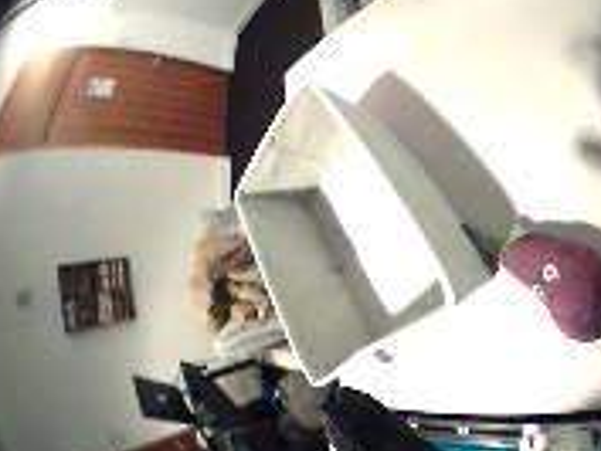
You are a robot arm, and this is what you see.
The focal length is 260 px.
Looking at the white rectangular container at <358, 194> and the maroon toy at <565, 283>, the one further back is the white rectangular container.
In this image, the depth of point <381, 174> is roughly 21.8cm.
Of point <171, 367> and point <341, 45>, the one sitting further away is point <171, 367>.
